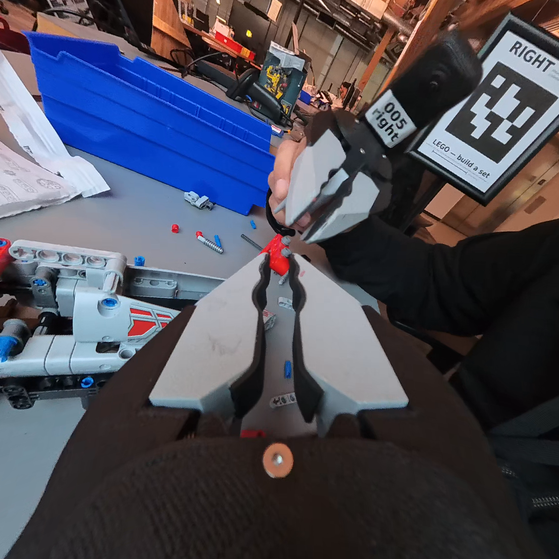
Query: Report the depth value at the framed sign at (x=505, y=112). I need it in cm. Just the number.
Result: 58.6
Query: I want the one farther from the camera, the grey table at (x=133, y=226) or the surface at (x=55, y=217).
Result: grey table at (x=133, y=226)
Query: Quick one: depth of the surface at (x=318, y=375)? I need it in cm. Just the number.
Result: 7.0
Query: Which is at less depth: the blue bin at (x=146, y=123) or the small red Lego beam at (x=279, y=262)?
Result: small red Lego beam
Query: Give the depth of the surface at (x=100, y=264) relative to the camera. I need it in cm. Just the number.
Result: 11.6
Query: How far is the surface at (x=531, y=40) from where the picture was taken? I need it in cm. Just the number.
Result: 53.8
